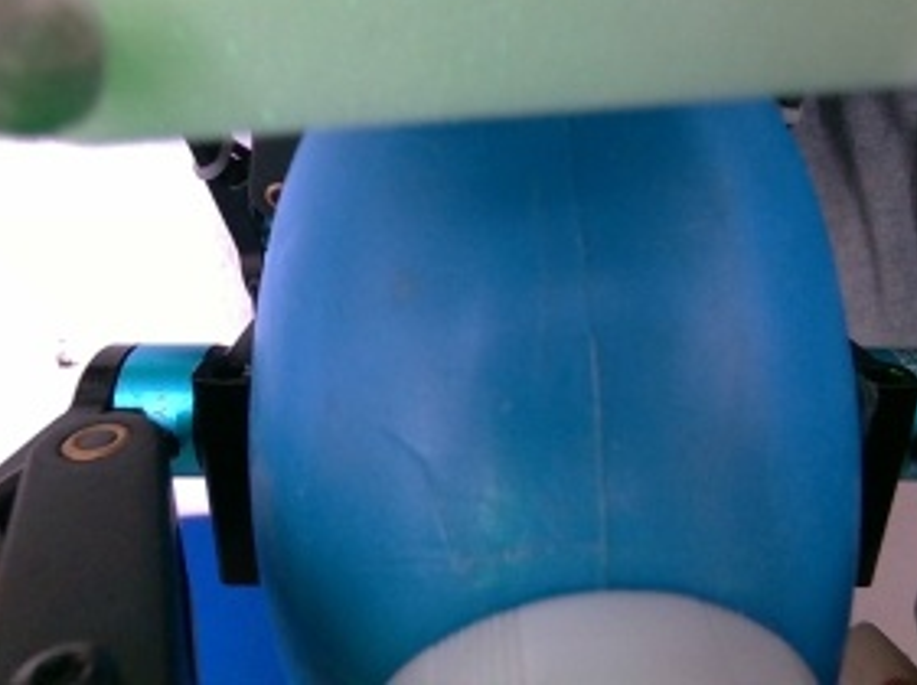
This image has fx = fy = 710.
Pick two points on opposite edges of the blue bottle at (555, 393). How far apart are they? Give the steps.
Actual span: about 5.9 cm
Edge pixels: (252, 393), (856, 393)
Span in the image = 856 - 252 = 604 px
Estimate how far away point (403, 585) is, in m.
0.06
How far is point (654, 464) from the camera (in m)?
0.06
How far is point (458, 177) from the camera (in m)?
0.07
